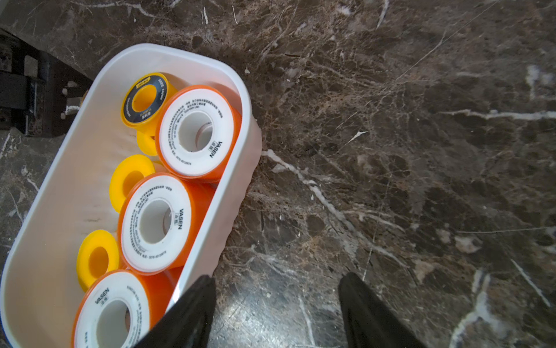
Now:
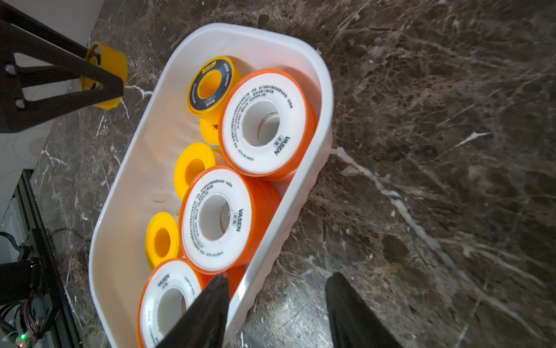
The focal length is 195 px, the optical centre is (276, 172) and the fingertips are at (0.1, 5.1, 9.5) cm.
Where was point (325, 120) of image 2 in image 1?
[245, 126]
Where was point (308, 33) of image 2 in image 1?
[238, 55]
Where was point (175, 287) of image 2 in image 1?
[117, 299]
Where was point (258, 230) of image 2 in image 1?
[199, 226]
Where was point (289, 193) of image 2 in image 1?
[220, 188]
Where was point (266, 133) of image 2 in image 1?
[203, 140]
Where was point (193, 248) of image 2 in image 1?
[134, 255]
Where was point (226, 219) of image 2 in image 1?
[168, 221]
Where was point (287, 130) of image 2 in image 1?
[219, 136]
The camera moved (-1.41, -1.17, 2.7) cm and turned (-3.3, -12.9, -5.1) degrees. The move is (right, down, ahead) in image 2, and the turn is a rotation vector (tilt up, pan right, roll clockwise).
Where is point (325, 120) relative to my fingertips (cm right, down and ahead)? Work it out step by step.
Same point in image 1: (245, 126)
Lens distortion: small
Corrected for the turn = (245, 126) rotated by (3.3, 12.9, 5.1) degrees = (294, 114)
Parallax in x = 294 − 325 = -31 px
Pixels from centre = 294 − 276 = 18 px
Depth = (focal length × move right − pixels from centre × move ahead) ÷ parallax = (195 × (-1.41) − 18 × 2.7) ÷ (-31) = (-274.95 − 48.6) ÷ (-31) = -323.55 ÷ (-31) = 10.4 cm
Right of the camera ≈ 2.6 cm
Down from the camera ≈ -2.6 cm
Offset = (right, down, depth) − fingertips = (2.6, -2.6, 10.4) − (0.1, 5.1, 9.5) = (2.5, -7.7, 0.9) cm
If I closed now, would that point be between the fingertips? no
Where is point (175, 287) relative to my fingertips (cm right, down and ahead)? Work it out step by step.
Same point in image 1: (117, 299)
Lens distortion: small
Corrected for the turn = (117, 299) rotated by (3.3, 12.9, 5.1) degrees = (175, 257)
Parallax in y = 257 − 287 = -30 px
Pixels from centre = 257 − 172 = 85 px
Depth = (focal length × move down − pixels from centre × move ahead) ÷ parallax = (195 × (-1.17) − 85 × 2.7) ÷ (-30) = (-228.15 − 229.5) ÷ (-30) = -457.65 ÷ (-30) = 15.3 cm
Right of the camera ≈ -8.0 cm
Down from the camera ≈ 8.4 cm
Offset = (right, down, depth) − fingertips = (-8.0, 8.4, 15.3) − (0.1, 5.1, 9.5) = (-8.1, 3.3, 5.8) cm
If I closed now, would that point be between the fingertips? no
